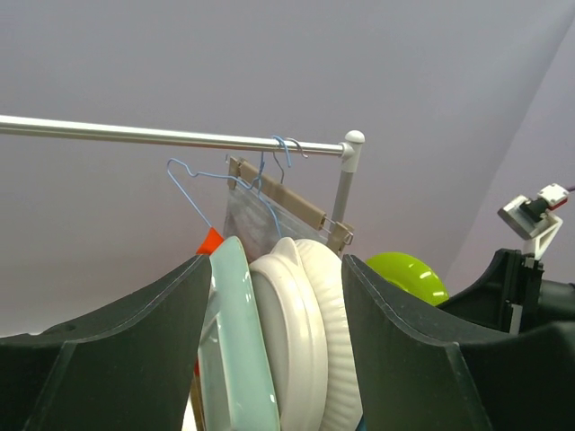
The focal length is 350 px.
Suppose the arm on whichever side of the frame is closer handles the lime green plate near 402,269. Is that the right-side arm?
yes
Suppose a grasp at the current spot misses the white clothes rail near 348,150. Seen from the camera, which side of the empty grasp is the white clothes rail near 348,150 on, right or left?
right
